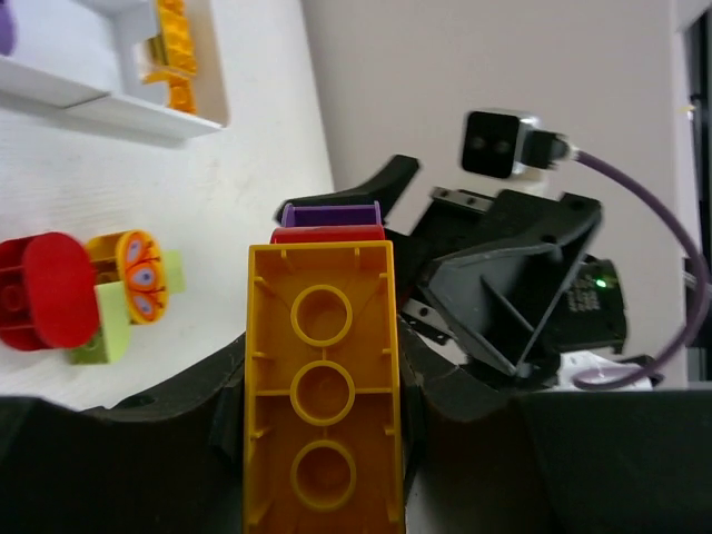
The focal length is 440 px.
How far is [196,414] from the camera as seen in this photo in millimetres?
66

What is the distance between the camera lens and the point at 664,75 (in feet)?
2.093

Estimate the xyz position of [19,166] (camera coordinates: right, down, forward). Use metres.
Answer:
(-0.194, -0.061, 0.246)

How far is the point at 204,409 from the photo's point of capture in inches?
2.72

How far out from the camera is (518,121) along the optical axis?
0.878ft

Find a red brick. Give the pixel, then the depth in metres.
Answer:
[328,234], 0.120 metres

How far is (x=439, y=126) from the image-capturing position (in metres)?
0.732

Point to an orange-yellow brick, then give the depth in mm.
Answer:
[323,323], 106 mm

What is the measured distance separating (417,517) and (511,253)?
0.141m

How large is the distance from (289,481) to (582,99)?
750 millimetres

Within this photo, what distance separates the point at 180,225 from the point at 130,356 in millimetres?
120

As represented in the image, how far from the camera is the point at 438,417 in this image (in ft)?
0.198

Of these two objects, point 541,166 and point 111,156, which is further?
point 111,156

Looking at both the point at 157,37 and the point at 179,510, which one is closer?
the point at 179,510

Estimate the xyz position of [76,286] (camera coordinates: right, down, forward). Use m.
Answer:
(-0.156, 0.007, 0.238)

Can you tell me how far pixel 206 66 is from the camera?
376 millimetres

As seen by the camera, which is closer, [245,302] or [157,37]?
[157,37]

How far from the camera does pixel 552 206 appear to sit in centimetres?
23.0

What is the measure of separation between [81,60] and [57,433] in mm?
335
